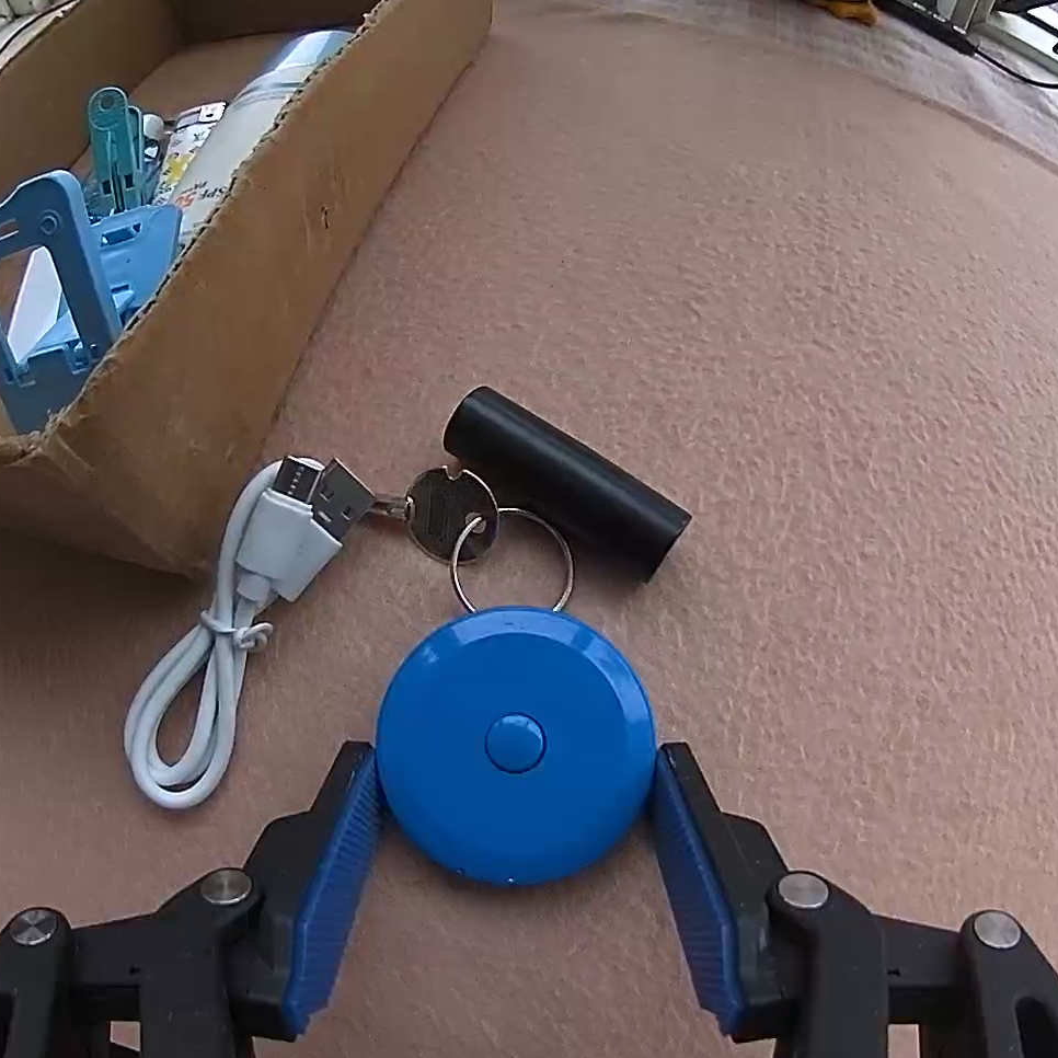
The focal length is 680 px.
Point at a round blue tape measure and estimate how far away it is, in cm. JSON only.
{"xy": [512, 732], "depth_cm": 11.4}
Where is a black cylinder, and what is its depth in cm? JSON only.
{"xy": [537, 470], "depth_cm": 13.3}
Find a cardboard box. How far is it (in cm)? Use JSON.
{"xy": [140, 470], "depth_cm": 10.3}
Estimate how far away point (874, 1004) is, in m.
0.055
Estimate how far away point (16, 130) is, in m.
0.163
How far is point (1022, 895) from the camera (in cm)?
11.3
